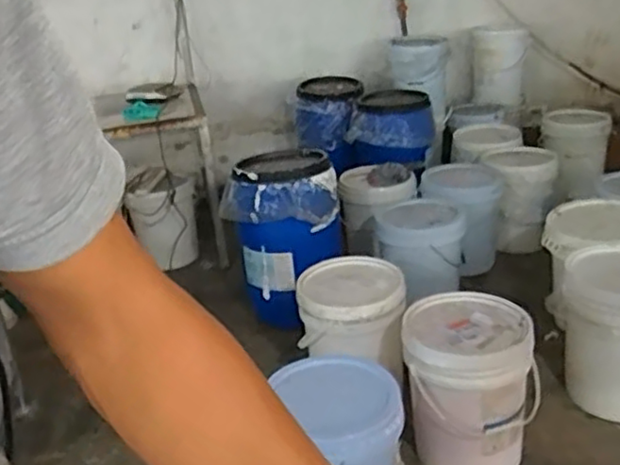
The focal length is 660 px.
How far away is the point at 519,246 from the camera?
2324 millimetres

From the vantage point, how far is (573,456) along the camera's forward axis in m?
1.556

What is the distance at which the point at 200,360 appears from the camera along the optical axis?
35.4 cm

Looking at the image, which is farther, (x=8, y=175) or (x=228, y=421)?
(x=228, y=421)

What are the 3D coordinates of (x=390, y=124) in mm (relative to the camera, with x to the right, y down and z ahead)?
(299, -408, 2506)

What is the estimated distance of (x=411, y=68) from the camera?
9.047 ft

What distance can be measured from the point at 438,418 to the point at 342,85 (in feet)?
5.893

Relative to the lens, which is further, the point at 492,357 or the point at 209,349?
the point at 492,357

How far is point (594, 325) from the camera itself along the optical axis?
1.544m

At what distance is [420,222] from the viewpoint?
1.996 m

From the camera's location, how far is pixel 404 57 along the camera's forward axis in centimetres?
275.8

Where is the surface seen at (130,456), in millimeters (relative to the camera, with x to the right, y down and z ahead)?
(-443, 554, 1623)

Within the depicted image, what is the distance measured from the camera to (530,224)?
2295 mm

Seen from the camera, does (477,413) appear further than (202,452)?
Yes

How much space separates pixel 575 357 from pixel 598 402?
0.115 metres

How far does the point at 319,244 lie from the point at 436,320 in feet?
1.841

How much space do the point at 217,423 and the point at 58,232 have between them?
5.01 inches

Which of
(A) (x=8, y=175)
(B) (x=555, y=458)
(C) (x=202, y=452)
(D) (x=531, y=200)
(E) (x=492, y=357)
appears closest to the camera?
(A) (x=8, y=175)

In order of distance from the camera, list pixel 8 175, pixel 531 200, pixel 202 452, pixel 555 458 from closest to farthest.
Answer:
1. pixel 8 175
2. pixel 202 452
3. pixel 555 458
4. pixel 531 200

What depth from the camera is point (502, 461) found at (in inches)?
58.17

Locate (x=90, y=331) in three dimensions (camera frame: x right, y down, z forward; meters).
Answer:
(-0.118, 0.053, 0.352)

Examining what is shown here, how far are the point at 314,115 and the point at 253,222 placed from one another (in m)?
0.954

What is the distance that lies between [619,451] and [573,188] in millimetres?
1120
